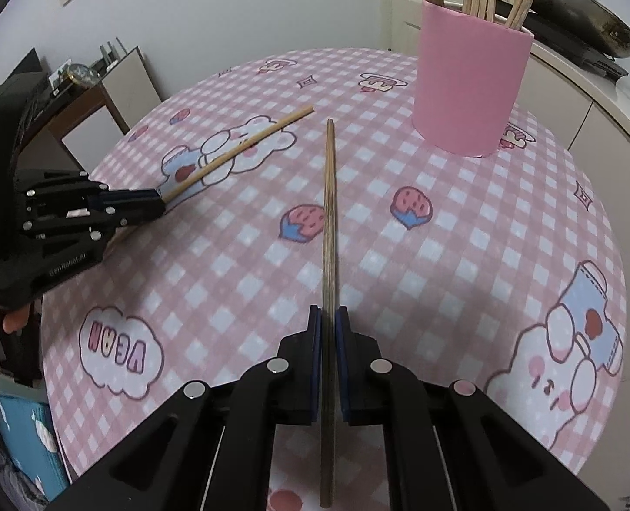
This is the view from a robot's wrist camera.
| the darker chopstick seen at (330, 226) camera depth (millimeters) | 155 |
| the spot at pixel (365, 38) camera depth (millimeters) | 1219 |
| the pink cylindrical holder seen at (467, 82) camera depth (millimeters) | 123 |
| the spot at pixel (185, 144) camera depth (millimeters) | 224 |
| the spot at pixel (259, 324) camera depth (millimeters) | 133 |
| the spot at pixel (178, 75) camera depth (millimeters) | 1113 |
